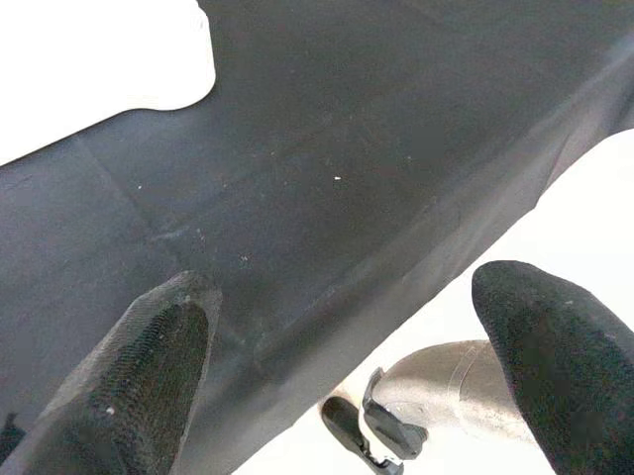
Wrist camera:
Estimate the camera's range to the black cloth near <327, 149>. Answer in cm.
25.9

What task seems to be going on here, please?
A gripper with open fingers seems to be moving over a covered surface, though the exact task isn't clear.

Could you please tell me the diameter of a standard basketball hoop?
18 inches (about 46 cm).

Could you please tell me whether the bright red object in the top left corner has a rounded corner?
It does, but it's white, not red.

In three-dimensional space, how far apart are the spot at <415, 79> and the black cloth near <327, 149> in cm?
9.5

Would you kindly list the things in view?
In view are two dark textured gripper fingers, a dark cloth-like covering, a white object with a rounded corner, a pale floor, and a greyish rounded shape with black parts beside it.

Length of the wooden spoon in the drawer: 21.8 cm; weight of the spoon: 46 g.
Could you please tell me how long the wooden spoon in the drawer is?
The wooden spoon in the drawer is 21.8 cm long.

